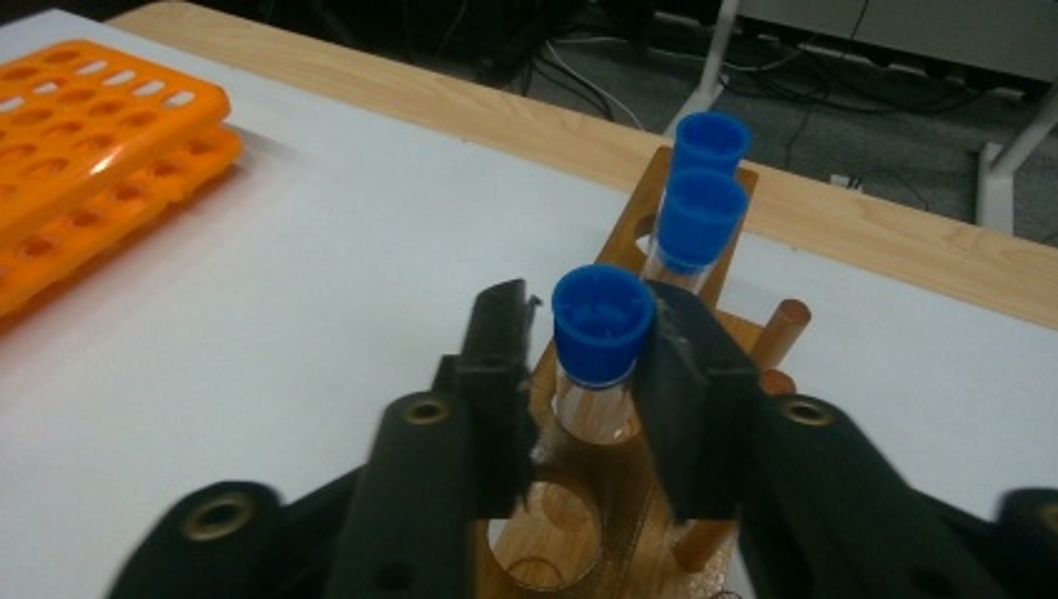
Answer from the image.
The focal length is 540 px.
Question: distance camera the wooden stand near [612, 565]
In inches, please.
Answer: Its depth is about 3.5 inches.

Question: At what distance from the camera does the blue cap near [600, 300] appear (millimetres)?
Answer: Around 80 millimetres.

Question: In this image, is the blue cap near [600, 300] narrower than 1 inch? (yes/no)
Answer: yes

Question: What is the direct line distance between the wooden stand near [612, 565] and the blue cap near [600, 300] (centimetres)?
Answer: 4.4 centimetres

